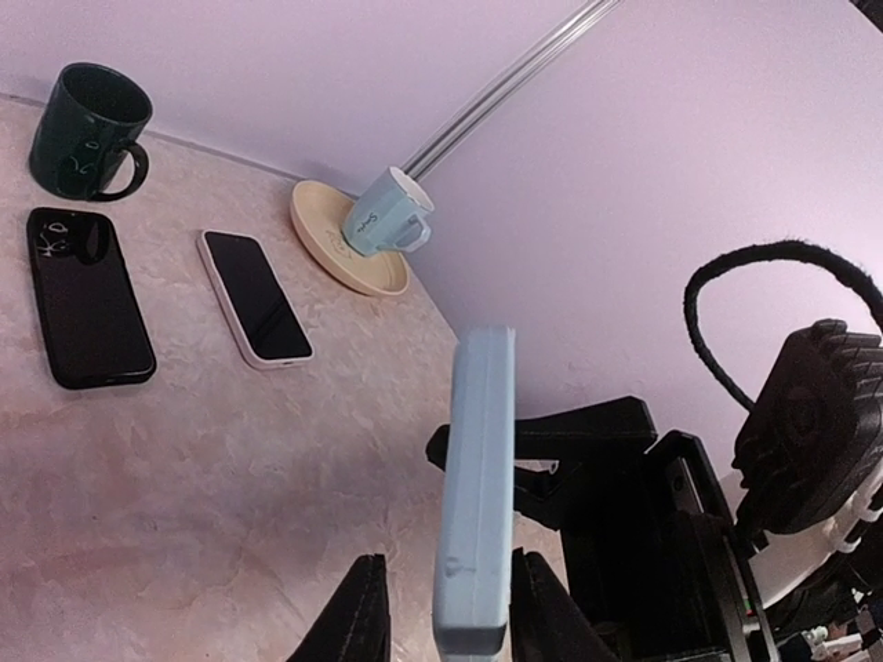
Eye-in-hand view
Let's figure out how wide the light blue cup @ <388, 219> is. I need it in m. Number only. 0.122
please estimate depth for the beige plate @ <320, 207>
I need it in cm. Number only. 63.6
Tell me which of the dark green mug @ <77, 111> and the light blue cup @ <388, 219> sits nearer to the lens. dark green mug
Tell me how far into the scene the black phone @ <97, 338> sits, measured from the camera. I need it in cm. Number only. 25.7
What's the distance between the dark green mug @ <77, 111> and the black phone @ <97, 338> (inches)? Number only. 6.5
